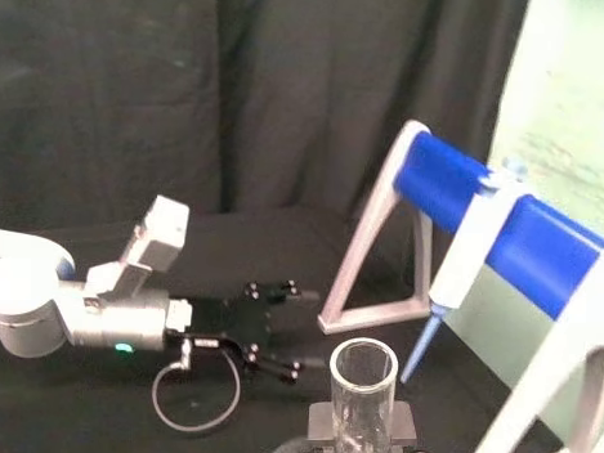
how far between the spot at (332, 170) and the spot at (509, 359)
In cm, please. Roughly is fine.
52 cm.

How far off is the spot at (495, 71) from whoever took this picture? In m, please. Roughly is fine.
0.86 m.

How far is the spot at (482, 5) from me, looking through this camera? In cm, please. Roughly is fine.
82 cm.

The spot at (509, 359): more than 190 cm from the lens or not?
No.

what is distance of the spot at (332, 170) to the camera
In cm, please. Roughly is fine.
95 cm.

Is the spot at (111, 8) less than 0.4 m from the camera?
No.

